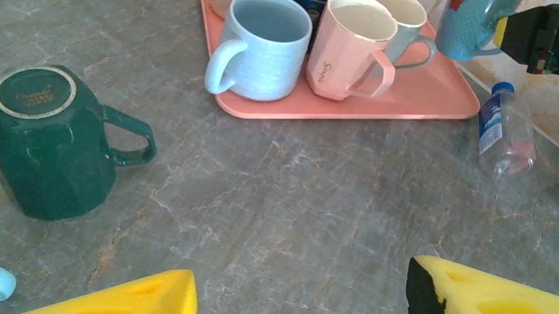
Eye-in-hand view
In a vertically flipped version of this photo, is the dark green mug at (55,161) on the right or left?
Left.

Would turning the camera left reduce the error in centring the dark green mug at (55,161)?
Yes.

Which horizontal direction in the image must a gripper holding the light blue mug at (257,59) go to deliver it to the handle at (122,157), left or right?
Left.

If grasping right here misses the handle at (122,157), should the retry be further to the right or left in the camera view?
Left.

